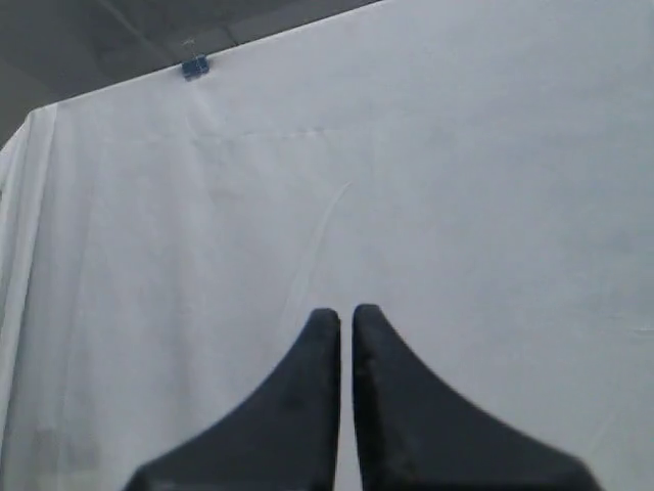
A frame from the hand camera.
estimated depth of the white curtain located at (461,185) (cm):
74
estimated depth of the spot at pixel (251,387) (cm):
74
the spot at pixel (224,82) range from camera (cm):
90
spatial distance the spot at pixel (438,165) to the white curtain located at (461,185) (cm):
5
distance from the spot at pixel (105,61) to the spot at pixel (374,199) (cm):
181
